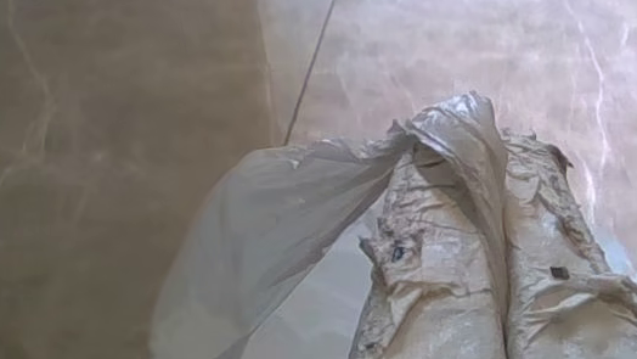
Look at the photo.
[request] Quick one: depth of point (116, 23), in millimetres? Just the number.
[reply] 1149
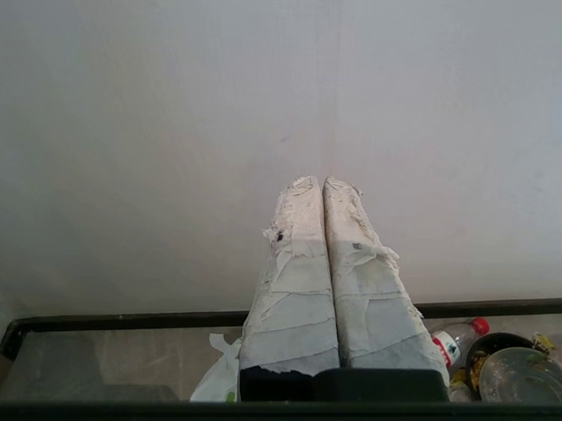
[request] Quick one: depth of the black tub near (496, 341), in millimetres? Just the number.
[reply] 692
